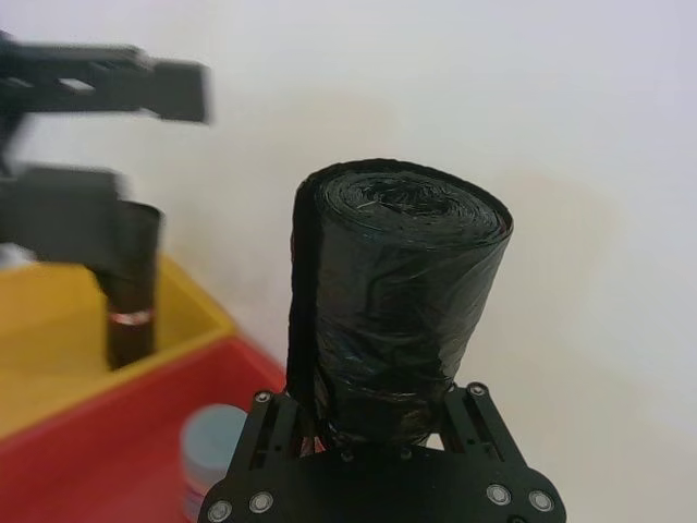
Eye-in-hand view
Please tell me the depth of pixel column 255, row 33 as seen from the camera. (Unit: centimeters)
around 30.9 centimeters

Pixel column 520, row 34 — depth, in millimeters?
around 202 millimeters

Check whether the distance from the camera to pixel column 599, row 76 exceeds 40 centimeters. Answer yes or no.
no

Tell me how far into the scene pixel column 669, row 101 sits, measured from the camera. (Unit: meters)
around 0.174 meters

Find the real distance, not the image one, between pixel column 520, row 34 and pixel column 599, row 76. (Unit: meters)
around 0.042 meters

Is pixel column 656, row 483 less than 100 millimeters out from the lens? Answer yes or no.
no

